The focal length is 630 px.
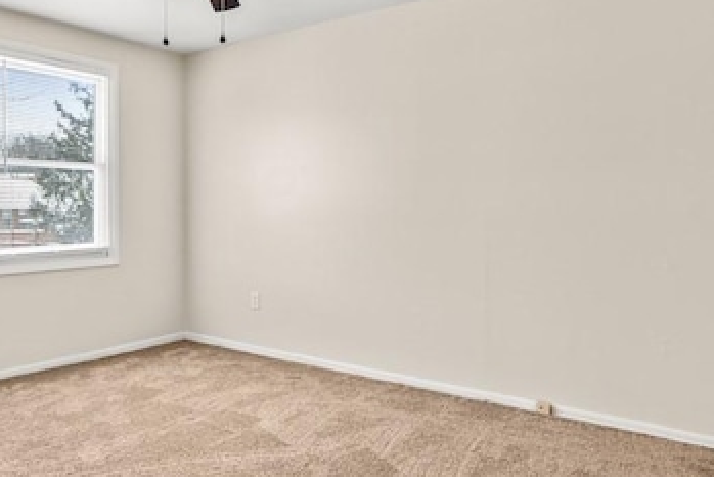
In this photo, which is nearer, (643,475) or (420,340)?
(643,475)

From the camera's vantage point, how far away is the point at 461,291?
12.8 feet

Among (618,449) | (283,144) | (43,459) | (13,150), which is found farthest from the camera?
(283,144)

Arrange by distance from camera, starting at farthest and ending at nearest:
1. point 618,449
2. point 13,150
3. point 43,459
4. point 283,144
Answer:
point 283,144, point 13,150, point 618,449, point 43,459

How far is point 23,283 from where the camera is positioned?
3.86m

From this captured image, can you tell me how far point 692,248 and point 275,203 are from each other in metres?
2.52

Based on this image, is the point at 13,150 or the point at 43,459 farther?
the point at 13,150

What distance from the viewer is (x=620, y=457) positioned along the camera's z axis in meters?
3.12

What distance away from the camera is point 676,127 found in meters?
3.29

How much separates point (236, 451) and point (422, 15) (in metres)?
2.72

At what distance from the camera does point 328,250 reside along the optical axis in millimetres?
4389

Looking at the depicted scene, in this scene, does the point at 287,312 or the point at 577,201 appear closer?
the point at 577,201

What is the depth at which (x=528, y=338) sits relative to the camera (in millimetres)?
3729

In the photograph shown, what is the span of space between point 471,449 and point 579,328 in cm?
92

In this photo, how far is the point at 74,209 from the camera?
431 cm

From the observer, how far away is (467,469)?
114 inches

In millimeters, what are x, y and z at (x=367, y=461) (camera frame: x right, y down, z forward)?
(22, 971, 2904)

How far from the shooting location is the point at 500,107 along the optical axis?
3727 millimetres

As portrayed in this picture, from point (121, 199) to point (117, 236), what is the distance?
281mm

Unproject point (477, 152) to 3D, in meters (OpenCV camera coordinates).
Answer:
(0.67, -0.51, 3.81)

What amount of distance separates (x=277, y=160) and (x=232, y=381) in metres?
1.60

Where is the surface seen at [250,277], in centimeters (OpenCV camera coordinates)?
(-82, 29, 476)

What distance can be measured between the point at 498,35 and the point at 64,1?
257 cm
